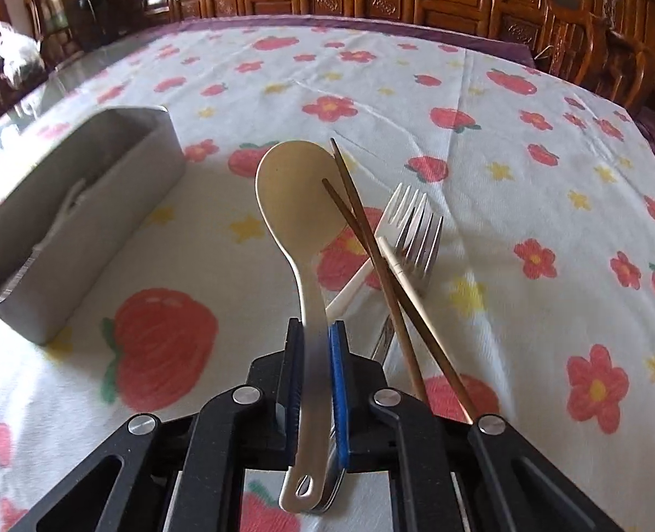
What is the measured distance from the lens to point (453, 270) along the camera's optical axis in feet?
0.64

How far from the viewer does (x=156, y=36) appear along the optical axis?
1.05 meters

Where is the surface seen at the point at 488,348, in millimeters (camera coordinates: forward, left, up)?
(166, -88, -46)

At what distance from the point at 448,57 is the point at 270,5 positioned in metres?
1.03

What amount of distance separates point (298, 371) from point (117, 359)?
13.7cm

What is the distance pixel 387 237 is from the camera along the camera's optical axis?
0.20 metres

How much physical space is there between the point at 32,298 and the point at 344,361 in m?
0.19

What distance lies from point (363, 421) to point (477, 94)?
39.5cm

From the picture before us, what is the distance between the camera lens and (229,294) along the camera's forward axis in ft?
0.63

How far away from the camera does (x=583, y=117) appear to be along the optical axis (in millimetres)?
326

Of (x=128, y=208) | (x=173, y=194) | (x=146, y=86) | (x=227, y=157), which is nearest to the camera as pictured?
(x=128, y=208)

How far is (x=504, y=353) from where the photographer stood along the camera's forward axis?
0.535ft

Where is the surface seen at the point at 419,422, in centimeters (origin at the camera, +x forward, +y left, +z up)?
(7.0, -2.2, -3.6)

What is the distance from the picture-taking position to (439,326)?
175mm

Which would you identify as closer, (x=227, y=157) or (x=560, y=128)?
(x=227, y=157)

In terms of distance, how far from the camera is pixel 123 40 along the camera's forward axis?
44.48 inches

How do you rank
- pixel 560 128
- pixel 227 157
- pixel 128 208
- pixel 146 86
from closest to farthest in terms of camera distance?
pixel 128 208, pixel 227 157, pixel 560 128, pixel 146 86

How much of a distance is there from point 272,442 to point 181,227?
7.59 inches

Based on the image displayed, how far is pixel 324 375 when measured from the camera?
111 millimetres

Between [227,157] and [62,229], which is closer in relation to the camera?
[62,229]

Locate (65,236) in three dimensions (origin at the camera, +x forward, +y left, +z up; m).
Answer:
(0.163, 0.163, 0.016)

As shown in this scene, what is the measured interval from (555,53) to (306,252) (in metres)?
0.95
